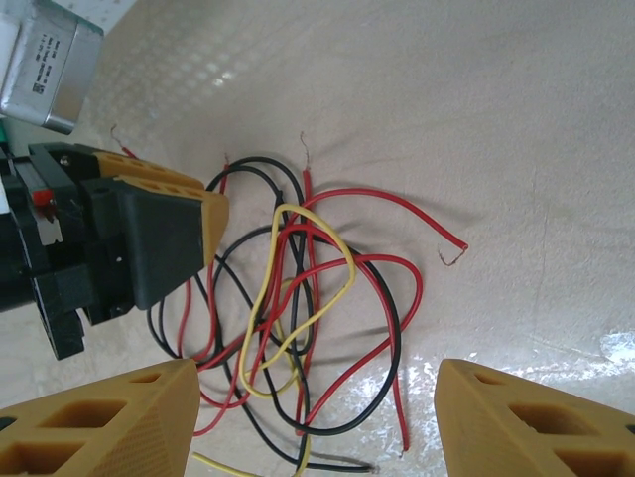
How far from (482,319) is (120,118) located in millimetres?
293

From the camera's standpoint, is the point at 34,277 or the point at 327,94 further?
the point at 327,94

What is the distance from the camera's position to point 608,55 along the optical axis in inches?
5.90

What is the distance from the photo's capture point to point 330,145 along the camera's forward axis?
21.6 centimetres

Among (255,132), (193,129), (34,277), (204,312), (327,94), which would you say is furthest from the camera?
(204,312)

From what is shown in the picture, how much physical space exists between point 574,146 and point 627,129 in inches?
0.69

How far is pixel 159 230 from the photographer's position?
173mm

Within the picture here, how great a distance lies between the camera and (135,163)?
21.5 centimetres

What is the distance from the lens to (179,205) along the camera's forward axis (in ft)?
0.576

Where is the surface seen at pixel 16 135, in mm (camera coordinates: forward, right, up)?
(390, -301, 101)

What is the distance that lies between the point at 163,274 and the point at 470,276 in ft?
0.481

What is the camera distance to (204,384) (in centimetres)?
30.2

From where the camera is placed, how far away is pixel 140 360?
1.120ft

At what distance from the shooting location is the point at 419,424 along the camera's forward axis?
0.705 feet

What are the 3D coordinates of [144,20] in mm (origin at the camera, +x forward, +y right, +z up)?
(275, -121, 153)

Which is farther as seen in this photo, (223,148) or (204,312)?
(204,312)

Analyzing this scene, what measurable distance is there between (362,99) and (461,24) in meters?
0.056
